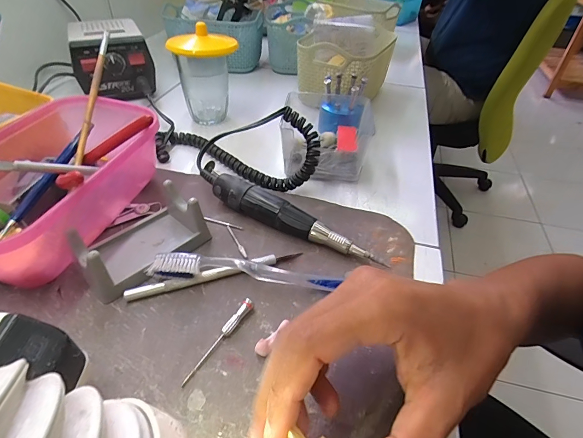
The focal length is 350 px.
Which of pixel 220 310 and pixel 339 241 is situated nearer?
pixel 220 310

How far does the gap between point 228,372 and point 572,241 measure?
177.8cm

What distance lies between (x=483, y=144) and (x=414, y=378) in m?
1.281

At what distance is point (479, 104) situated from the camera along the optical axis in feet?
3.968

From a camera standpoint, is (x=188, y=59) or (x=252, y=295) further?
(x=188, y=59)

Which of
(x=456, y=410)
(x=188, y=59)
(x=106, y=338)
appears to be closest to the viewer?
(x=456, y=410)

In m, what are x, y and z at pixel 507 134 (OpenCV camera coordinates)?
(0.754, -0.293, 1.236)

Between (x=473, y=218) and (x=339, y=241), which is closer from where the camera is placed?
(x=339, y=241)

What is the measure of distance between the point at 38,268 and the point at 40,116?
0.166 metres

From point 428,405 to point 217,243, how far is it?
20.8 cm

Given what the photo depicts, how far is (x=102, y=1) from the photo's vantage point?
2.143 feet

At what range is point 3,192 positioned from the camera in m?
0.300

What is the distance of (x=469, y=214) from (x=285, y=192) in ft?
4.587

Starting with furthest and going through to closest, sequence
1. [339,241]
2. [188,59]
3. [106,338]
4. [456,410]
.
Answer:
[188,59]
[339,241]
[106,338]
[456,410]

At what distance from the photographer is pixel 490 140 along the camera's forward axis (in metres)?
1.228

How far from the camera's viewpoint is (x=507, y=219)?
5.024 ft

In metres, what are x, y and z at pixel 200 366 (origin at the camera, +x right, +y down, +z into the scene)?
(-0.058, 0.094, 0.226)

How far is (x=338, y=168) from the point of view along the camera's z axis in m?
0.395

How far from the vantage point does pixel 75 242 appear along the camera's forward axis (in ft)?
0.849

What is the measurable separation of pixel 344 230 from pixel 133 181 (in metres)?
0.207

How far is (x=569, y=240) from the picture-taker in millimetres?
1505

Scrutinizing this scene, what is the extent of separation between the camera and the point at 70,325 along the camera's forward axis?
0.244 m

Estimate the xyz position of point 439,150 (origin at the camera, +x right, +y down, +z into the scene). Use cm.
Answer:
(64.3, -29.7, 153.6)
